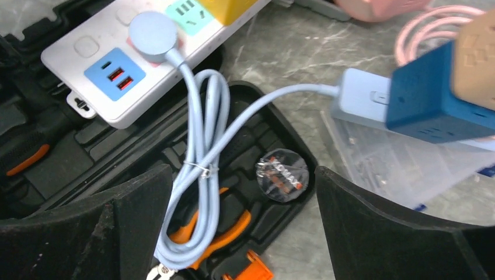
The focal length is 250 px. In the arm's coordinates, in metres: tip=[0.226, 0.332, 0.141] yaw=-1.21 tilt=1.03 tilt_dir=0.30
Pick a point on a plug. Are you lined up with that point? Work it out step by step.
Plug: at (473, 69)
Spot straight below the gripper: (235, 174)
Error right in the image: about 0.147 m
Error up in the image: about 0.065 m
Image right, in the arm's axes = (cos(yaw), sin(yaw)) = (cos(-1.21), sin(-1.21)) = (0.353, -0.936)
Image up, in the arm's axes = (-sin(yaw), cos(yaw)) = (0.936, 0.353)
Move = error right * image right + error up * image up = 0.147 * (0.353, -0.936) + 0.065 * (0.936, 0.353) = (0.113, -0.115) m
New position = tip + move = (0.226, 0.332) + (0.113, -0.115) = (0.339, 0.217) m
Distance to move = sqrt(0.113^2 + (-0.115)^2) = 0.161 m
Lined up (within 0.02 m)? 0.161 >= 0.02, so no
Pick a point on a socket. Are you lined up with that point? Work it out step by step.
Socket: at (115, 74)
Spot straight below the gripper: (235, 174)
Error right in the image: about -0.098 m
Error up in the image: about 0.078 m
Image right, in the arm's axes = (cos(yaw), sin(yaw)) = (cos(-1.21), sin(-1.21)) = (0.353, -0.936)
Image up, in the arm's axes = (-sin(yaw), cos(yaw)) = (0.936, 0.353)
Move = error right * image right + error up * image up = -0.098 * (0.353, -0.936) + 0.078 * (0.936, 0.353) = (0.038, 0.119) m
New position = tip + move = (0.226, 0.332) + (0.038, 0.119) = (0.264, 0.451) m
Distance to move = sqrt(0.038^2 + 0.119^2) = 0.125 m
Lined up (within 0.02 m)? 0.125 >= 0.02, so no
